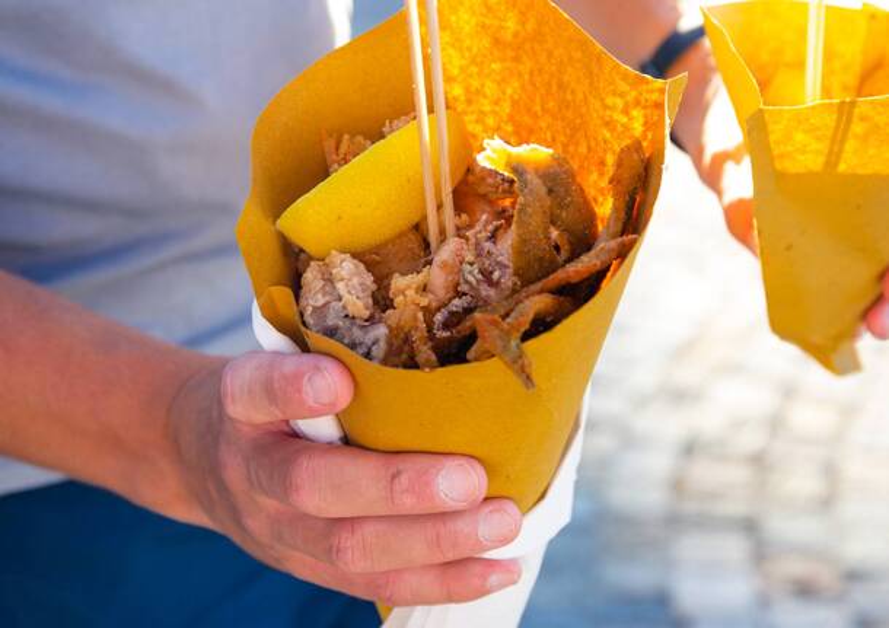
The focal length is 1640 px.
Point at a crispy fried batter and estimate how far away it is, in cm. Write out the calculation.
Pixel: (558, 279)
Edges: (452, 332), (637, 238)
Size in the image = √((637 - 452)² + (332 - 238)²) = 208 px
Physical size ≈ 6.1 cm
Depth = focal length · physical size / size in the image = 1640 · 6.1 / 208 = 48.1 cm
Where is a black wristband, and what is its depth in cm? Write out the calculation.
Pixel: (671, 57)
Edges: (671, 139), (678, 31)
Size in the image = √((678 - 671)² + (139 - 31)²) = 108 px
Physical size ≈ 5.0 cm
Depth = focal length · physical size / size in the image = 1640 · 5.0 / 108 = 75.9 cm
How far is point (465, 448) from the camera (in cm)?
50.5
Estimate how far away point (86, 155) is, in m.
0.649
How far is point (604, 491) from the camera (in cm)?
100.0
